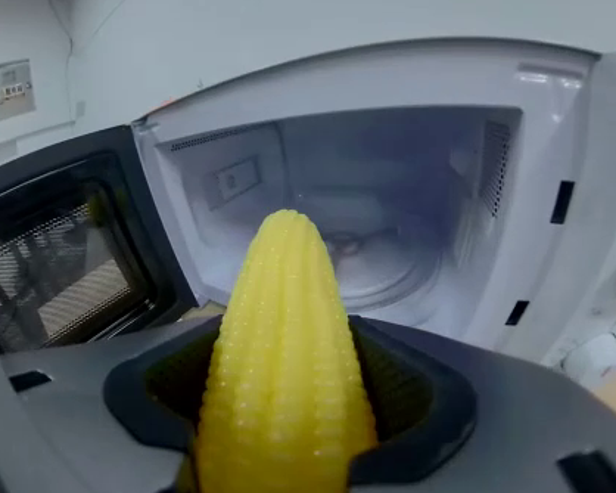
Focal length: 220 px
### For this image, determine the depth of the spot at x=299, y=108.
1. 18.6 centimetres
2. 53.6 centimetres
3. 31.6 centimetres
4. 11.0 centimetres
4.

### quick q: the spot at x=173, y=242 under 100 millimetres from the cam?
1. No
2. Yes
1.

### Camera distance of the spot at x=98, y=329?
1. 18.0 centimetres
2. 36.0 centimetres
1.

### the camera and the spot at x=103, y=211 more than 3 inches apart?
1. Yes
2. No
1.

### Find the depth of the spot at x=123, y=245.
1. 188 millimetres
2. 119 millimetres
1.

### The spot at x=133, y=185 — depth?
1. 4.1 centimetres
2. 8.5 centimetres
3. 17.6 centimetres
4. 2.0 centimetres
3.

